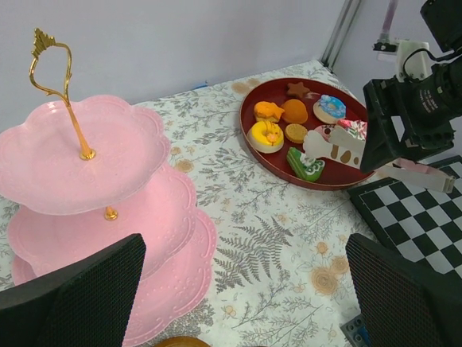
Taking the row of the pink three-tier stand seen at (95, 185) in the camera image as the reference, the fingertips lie below it.
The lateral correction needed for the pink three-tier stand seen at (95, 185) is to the left.
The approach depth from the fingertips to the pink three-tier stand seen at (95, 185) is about 12 cm.
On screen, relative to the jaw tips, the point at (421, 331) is lower.
